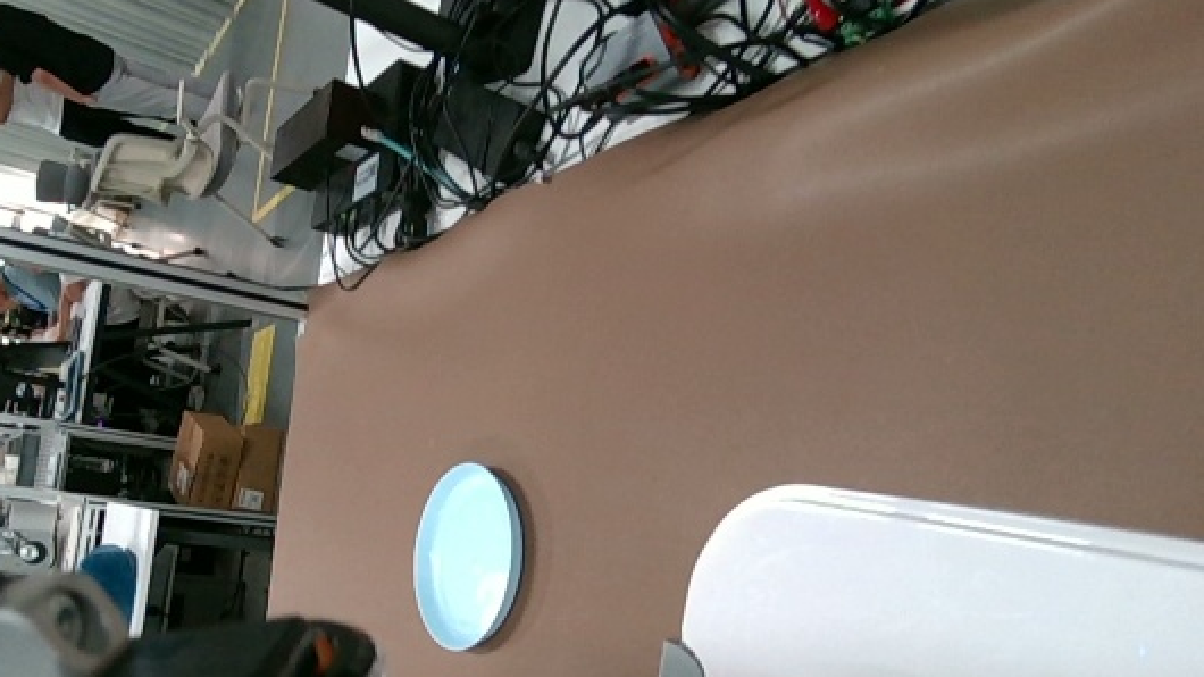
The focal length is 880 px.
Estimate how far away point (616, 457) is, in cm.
72.7
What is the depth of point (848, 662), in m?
0.350
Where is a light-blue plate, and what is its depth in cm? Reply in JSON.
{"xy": [469, 532], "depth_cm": 88.4}
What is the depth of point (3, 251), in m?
1.282
